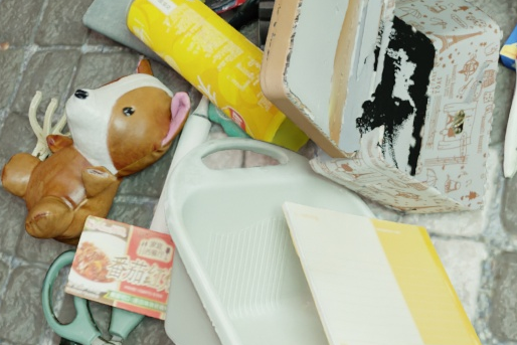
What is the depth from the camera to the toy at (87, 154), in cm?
91.6
